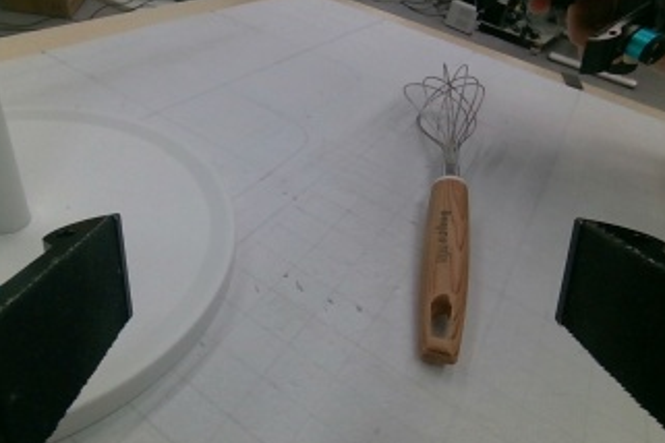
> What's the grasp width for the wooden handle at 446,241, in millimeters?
21
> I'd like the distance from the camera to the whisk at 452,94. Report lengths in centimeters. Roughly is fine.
45
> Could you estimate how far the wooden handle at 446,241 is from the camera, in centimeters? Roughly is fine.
24
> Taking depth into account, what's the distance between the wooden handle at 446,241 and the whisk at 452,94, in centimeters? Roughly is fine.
27
